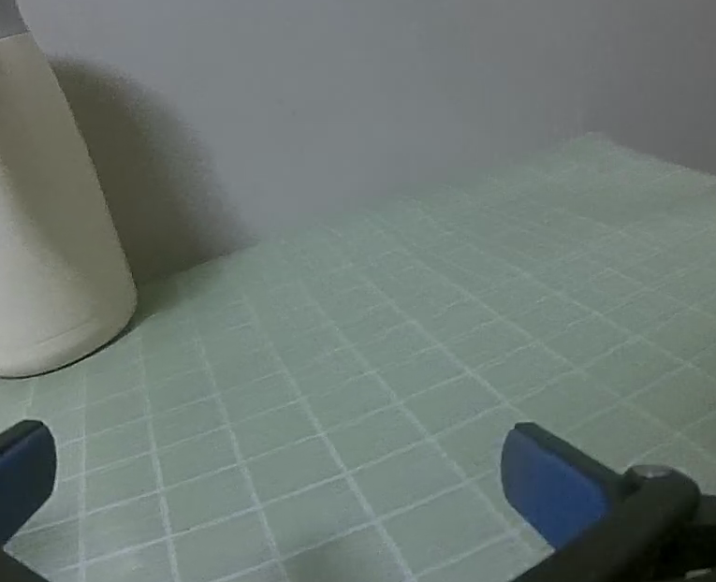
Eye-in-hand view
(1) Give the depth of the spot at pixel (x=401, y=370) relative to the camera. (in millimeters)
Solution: 340
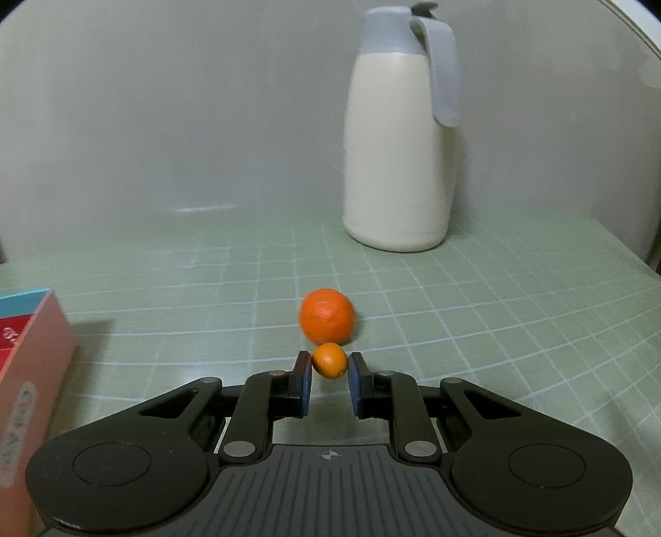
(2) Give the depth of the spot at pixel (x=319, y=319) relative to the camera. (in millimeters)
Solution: 203
